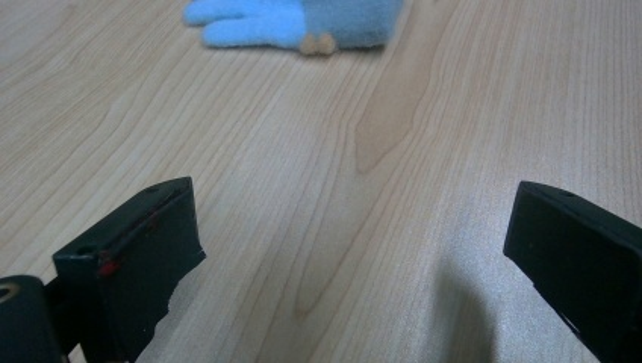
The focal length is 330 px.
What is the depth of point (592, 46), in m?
0.163
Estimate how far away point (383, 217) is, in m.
0.121
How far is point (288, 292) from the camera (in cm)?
11.0
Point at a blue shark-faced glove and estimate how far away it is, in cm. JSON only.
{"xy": [312, 26], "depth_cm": 16.6}
